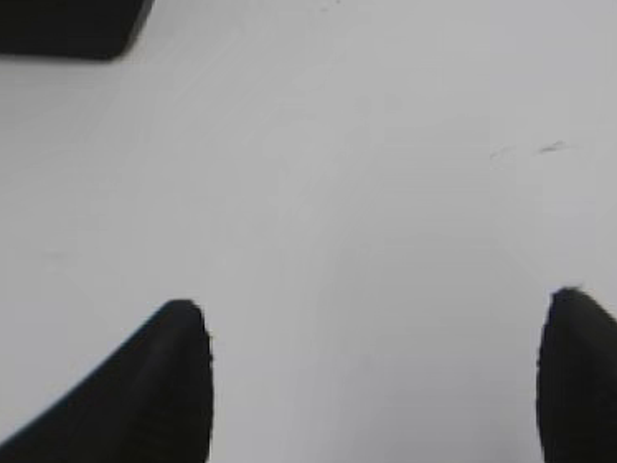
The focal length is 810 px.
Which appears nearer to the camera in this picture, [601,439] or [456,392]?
[601,439]

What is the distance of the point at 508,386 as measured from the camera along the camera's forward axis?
330 mm

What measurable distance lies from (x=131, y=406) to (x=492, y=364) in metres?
0.265

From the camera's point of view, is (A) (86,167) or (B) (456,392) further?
(A) (86,167)

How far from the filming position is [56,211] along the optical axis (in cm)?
39.2

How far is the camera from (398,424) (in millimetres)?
326

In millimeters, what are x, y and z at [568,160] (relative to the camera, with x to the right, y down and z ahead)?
(126, -34, 384)

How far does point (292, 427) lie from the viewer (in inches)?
12.97

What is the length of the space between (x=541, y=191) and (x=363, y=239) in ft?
0.291

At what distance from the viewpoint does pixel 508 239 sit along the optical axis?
0.364 meters

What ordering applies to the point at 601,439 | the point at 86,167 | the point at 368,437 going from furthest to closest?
the point at 86,167 > the point at 368,437 > the point at 601,439

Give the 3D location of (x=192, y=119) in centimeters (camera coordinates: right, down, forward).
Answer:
(-5.8, -5.7, 41.5)

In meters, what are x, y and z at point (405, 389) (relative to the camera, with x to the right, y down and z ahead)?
(0.040, 0.065, 0.333)

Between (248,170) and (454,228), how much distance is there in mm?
104

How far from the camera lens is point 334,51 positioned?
43.1cm

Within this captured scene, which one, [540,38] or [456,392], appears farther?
[540,38]

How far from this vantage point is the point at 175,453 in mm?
104

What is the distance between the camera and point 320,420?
1.083 ft

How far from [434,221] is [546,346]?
0.858 feet

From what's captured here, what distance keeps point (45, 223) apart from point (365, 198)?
148mm

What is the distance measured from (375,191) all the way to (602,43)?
0.156 m

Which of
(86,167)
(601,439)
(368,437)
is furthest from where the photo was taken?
(86,167)

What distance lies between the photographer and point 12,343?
35.9 cm
